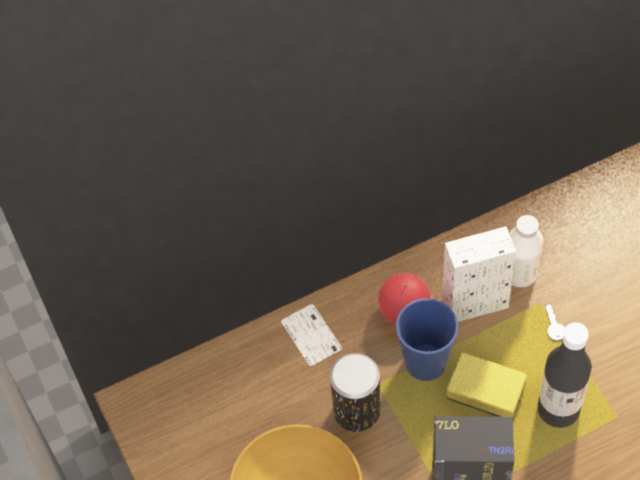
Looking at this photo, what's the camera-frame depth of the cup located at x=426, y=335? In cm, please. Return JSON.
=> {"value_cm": 211}
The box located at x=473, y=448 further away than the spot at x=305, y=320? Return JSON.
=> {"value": false}
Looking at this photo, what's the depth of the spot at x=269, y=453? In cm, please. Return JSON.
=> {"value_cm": 203}
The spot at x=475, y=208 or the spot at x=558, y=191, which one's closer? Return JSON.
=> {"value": "spot at x=558, y=191"}
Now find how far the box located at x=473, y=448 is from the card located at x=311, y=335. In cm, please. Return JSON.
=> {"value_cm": 38}
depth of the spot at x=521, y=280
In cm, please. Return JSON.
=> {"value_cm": 215}
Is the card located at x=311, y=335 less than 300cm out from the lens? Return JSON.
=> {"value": true}
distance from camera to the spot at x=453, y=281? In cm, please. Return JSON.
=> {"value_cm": 204}
